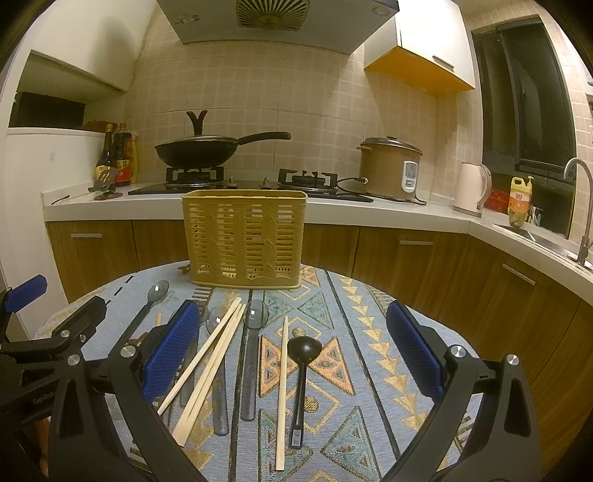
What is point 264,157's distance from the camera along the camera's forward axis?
40.39 inches

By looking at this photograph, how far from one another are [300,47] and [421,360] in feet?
4.254

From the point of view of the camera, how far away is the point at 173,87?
0.817 meters

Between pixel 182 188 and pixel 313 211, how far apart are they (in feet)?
1.345

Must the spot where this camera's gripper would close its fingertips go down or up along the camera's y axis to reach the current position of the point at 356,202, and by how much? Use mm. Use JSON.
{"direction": "up", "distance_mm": 143}

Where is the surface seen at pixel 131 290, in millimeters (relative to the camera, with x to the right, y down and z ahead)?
(-272, 82, 302)

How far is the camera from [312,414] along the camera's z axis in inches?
6.21

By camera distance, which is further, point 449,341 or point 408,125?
point 408,125

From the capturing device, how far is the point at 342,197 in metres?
0.633

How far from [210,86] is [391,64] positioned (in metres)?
0.899

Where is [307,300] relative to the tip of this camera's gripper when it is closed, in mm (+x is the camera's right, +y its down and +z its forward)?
(16, 51, 200)

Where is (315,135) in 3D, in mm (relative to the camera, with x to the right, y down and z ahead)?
(99, -517, 1029)

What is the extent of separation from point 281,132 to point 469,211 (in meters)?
0.860

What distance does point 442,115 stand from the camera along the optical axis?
1.013m

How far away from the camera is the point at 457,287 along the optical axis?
69.3cm

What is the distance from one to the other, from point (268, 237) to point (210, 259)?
97 millimetres

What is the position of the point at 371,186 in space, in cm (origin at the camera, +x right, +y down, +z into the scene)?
(30.2, -21.8, 85.6)

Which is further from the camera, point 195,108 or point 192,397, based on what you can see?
point 195,108

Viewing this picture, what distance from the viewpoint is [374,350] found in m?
0.234

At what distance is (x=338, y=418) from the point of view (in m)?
0.153

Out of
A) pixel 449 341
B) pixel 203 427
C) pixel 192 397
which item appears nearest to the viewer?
pixel 203 427

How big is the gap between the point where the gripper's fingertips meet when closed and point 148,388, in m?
0.092

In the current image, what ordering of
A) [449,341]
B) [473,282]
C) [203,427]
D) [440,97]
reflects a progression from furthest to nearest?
[440,97], [473,282], [449,341], [203,427]

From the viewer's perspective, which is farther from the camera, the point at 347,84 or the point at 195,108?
the point at 347,84

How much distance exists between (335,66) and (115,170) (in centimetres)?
109.7

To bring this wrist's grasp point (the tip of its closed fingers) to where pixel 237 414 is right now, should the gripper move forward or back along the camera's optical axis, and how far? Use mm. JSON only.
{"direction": "forward", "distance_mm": 22}

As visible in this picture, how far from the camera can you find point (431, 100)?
103.5cm
